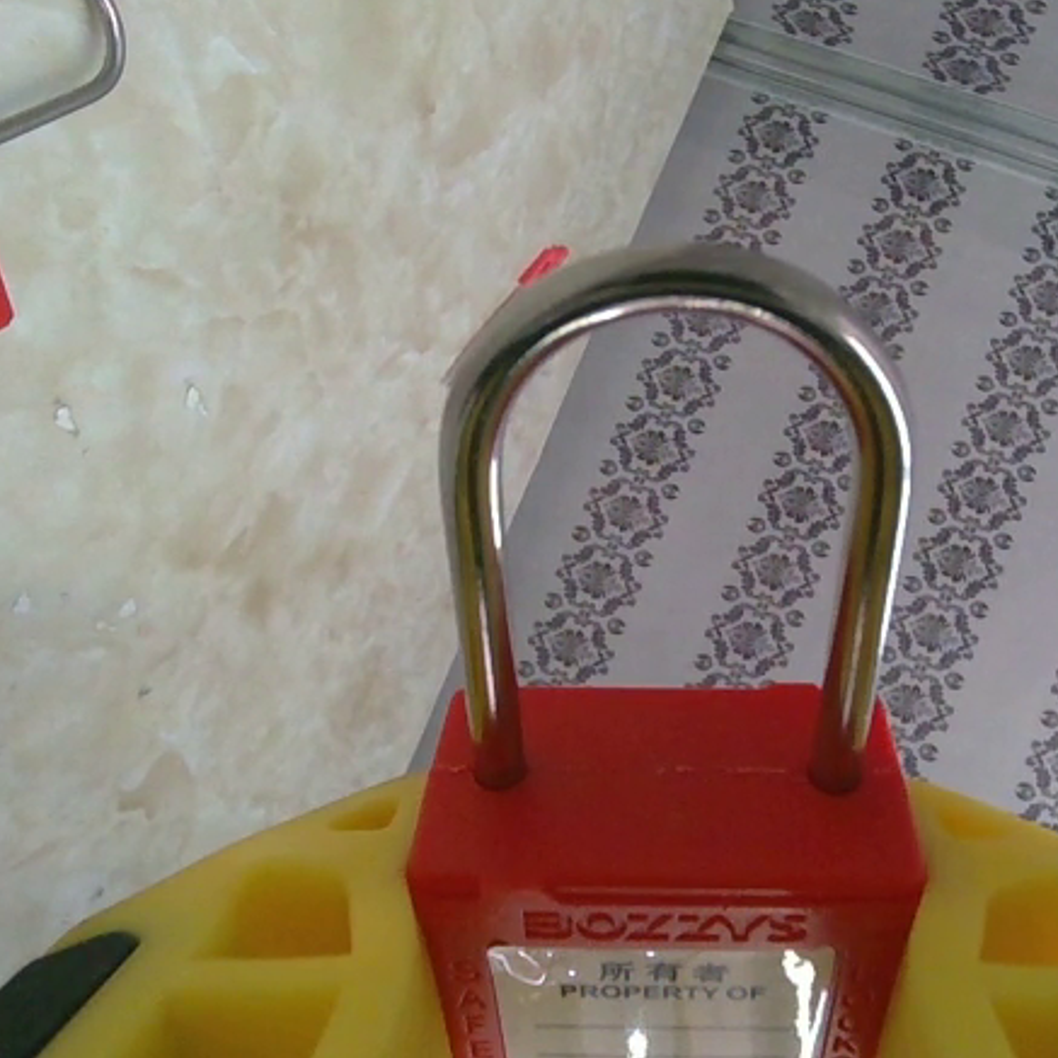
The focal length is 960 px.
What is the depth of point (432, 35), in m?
0.359
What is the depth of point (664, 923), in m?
0.070
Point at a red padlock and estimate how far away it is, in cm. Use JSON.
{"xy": [664, 892], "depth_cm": 6.8}
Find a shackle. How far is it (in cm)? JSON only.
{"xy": [698, 277], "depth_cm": 5.9}
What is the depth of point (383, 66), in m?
0.336
